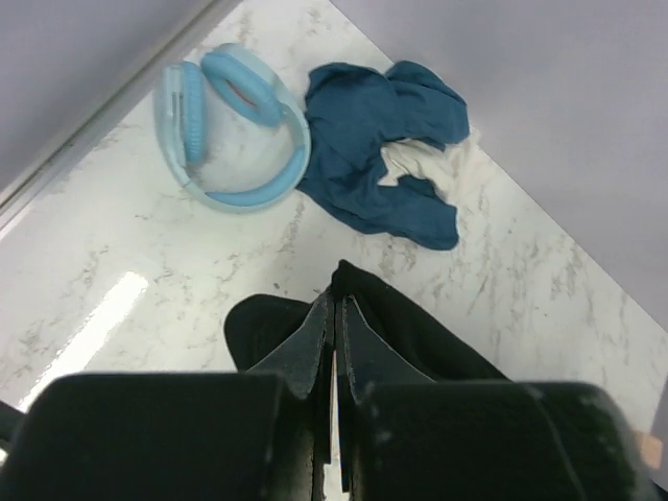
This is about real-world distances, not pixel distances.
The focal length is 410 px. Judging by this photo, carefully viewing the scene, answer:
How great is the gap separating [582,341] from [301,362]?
863 mm

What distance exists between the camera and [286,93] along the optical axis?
0.529 m

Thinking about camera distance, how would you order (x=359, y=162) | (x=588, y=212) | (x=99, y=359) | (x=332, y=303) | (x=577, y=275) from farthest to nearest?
(x=577, y=275), (x=588, y=212), (x=359, y=162), (x=99, y=359), (x=332, y=303)

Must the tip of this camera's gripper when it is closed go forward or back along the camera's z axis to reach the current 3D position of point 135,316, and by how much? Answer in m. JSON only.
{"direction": "forward", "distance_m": 0.351}

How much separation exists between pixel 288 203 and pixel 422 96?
0.242 m

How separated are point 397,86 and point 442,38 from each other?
11.1cm

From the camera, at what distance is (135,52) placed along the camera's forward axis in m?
0.542

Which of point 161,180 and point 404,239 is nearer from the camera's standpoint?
point 161,180

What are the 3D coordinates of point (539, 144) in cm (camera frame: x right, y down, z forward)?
(32.4, -17.5, 66.2)

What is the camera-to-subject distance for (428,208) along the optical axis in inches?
25.33

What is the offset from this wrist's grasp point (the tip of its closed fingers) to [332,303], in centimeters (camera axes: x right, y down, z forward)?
(-0.1, -0.2, -1.5)

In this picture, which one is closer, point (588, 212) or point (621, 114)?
point (621, 114)

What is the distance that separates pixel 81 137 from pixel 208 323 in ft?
0.923

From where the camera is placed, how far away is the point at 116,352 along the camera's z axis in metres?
0.488

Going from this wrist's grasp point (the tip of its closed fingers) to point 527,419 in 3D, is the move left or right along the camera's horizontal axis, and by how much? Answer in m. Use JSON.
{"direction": "right", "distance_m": 0.016}

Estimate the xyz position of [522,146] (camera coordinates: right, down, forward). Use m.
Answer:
(0.307, -0.177, 0.685)

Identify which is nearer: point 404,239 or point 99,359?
point 99,359

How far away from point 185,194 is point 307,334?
486 millimetres

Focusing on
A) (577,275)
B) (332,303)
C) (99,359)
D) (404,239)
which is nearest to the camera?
(332,303)

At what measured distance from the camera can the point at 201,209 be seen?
1.785 ft

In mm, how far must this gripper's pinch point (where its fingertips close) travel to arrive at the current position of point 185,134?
393

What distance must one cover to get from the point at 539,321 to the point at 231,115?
63.6 cm

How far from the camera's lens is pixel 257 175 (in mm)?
577

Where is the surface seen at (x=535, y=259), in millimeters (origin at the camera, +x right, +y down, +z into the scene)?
(367, 15, 763)

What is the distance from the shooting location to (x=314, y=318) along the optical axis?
0.117m

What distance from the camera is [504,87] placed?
61.0 cm

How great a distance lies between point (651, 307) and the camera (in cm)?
84.7
